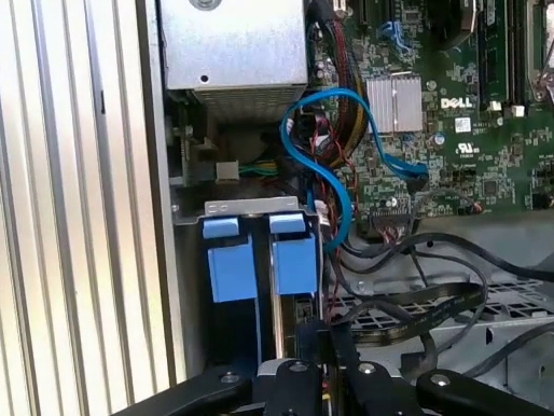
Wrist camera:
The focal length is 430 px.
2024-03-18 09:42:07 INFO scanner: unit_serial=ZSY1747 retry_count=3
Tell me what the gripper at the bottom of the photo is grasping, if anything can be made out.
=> The black gripper is at the bottom edge near some cables, but it isn't clear that it is grasping anything.
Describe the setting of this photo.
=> The photo looks down into the inside of a desktop computer, with a ribbed, pale surface beside it on the left.
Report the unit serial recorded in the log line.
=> The unit serial recorded in the log line is ZSY1747.
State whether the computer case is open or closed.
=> The computer case is open, with its internal parts exposed.
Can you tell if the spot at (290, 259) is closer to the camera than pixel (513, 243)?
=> yes
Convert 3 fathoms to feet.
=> 3 fathoms is equal to 18 feet.
